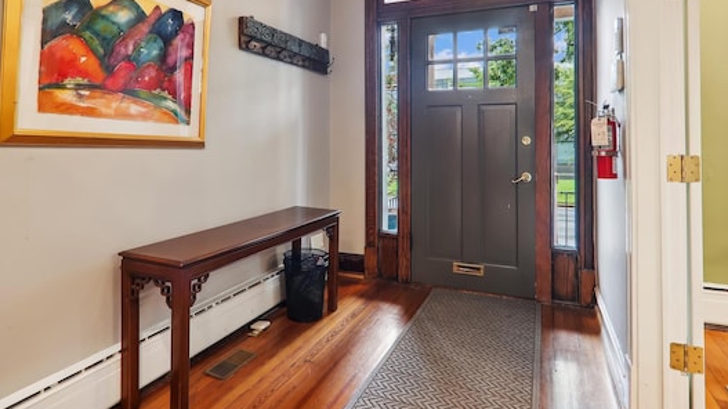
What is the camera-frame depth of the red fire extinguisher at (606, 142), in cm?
208.4
